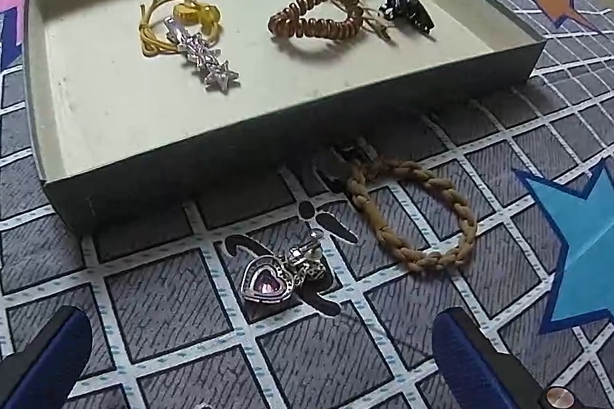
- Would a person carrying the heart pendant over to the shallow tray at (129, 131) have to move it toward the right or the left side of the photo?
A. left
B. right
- A
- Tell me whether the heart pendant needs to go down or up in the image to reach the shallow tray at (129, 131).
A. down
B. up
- B
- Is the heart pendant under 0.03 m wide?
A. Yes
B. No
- A
